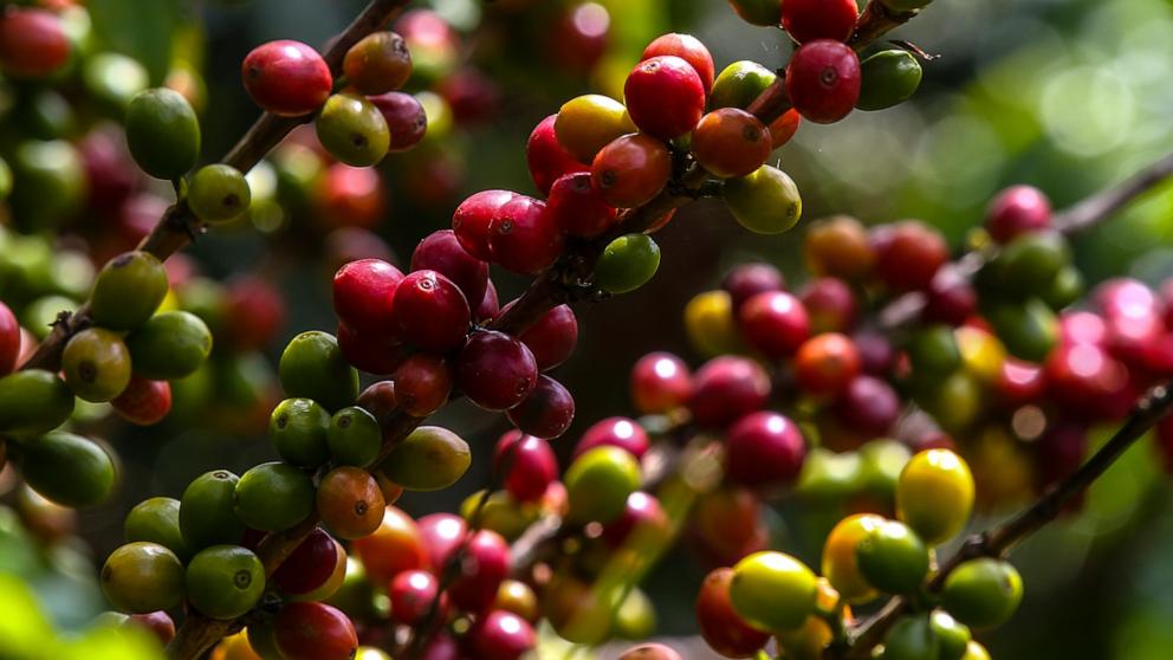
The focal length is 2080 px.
true distance the coffee cherry at (935,495) to the red coffee cherry at (286,78) (cm) = 12.7
the green coffee cherry at (67,468) ↔ point (847,498) distance (cm) = 18.0
nearer item, the coffee cherry at (935,495) vs point (847,498) = coffee cherry at (935,495)
the green coffee cherry at (67,468) vs point (717,525) farther = point (717,525)
the red coffee cherry at (286,78) depth value (cm) = 33.0
est. distance point (717,525) to point (365,564) (cm) = 9.3
